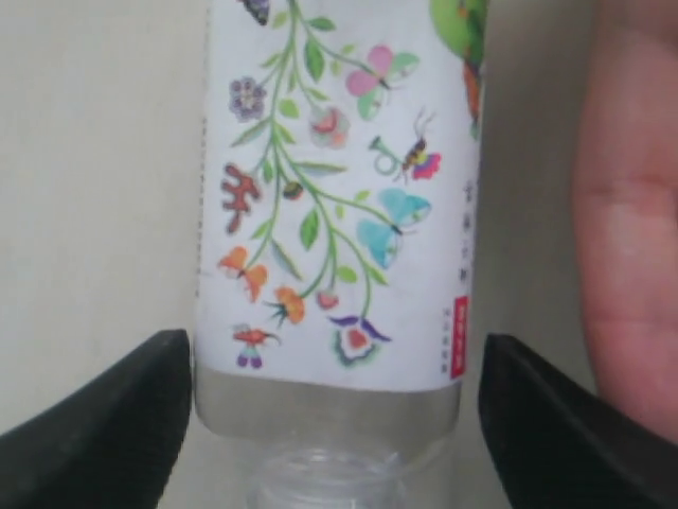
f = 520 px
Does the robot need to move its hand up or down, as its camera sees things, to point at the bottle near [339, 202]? up
